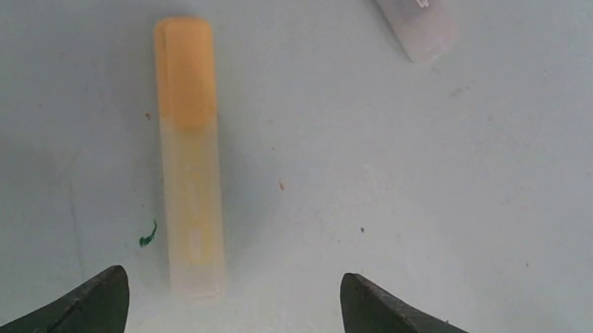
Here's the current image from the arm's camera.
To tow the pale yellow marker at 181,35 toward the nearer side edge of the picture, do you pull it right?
no
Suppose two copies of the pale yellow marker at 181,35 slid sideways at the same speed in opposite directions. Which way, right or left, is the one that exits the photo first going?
left
